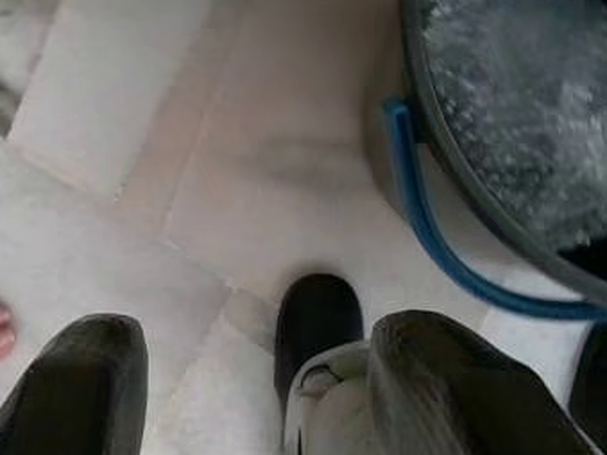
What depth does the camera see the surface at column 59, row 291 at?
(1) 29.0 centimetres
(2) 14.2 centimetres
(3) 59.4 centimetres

3

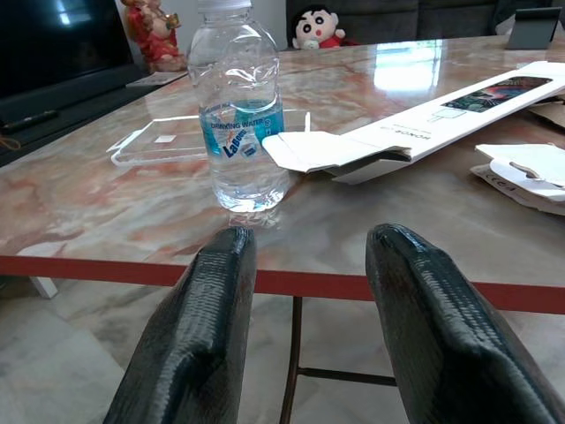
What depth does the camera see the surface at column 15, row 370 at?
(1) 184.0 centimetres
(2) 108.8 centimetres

2

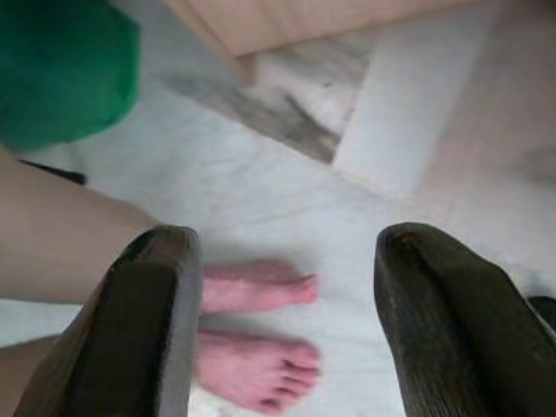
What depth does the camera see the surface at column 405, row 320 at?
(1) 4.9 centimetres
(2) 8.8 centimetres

2

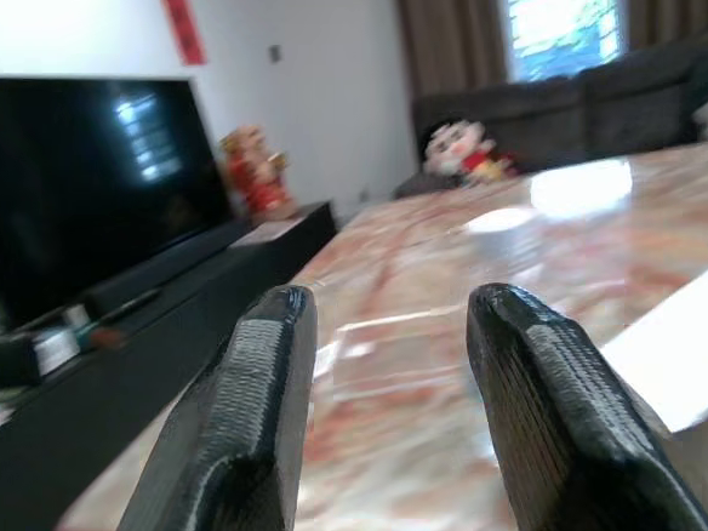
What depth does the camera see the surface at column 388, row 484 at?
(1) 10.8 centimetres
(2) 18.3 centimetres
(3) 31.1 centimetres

3

